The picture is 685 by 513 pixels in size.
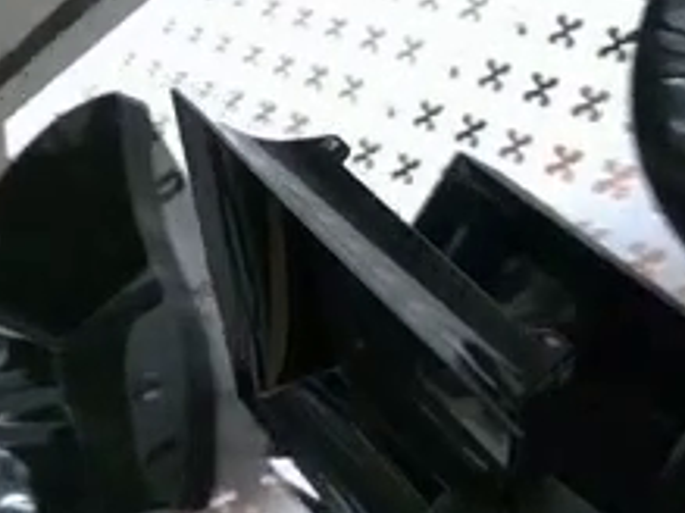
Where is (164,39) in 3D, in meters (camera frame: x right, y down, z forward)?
(-0.044, -0.054, 0.264)

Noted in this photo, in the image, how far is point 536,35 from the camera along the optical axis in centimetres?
18.9

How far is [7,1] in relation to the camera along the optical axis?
235.4 centimetres

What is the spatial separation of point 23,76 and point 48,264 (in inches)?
83.67

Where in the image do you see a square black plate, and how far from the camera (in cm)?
[480,383], 10.0 cm

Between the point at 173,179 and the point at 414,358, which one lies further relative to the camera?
the point at 173,179

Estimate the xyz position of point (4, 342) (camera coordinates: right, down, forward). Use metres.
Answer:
(-0.078, 0.020, 0.242)

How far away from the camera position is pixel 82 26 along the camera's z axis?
2128 millimetres

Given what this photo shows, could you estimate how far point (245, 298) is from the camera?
0.13m

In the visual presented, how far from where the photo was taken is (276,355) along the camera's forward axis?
0.433ft

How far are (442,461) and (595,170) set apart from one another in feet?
0.27

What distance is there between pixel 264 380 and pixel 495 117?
0.08 m

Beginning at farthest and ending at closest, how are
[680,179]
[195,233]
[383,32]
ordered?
[383,32]
[195,233]
[680,179]

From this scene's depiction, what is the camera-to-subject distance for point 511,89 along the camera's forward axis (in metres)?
0.19

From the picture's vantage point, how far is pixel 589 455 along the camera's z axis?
14.2 cm

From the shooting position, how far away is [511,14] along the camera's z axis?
0.19 meters

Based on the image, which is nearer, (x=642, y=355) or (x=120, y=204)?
(x=642, y=355)
